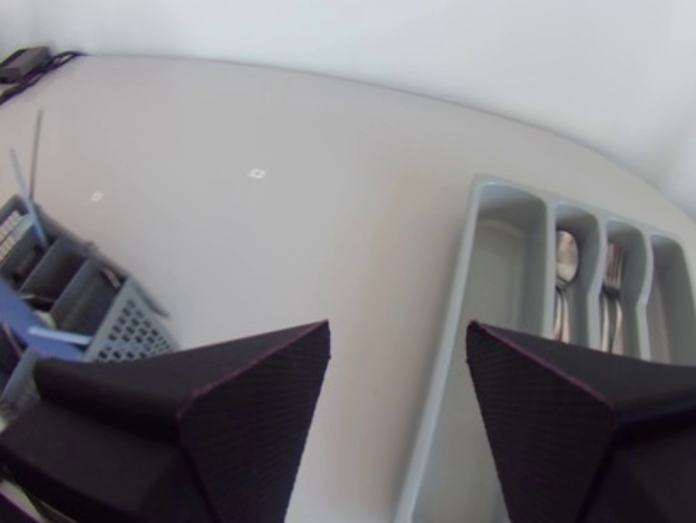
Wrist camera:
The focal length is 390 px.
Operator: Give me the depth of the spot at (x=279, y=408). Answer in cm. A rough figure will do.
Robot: About 9 centimetres
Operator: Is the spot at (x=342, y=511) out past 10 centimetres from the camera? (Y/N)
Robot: Y
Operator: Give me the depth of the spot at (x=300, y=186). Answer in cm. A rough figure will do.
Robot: About 46 centimetres
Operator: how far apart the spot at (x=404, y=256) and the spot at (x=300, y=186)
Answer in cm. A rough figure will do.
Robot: About 15 centimetres
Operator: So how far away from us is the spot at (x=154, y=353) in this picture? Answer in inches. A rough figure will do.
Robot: About 11 inches
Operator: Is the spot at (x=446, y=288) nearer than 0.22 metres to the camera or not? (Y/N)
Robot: N
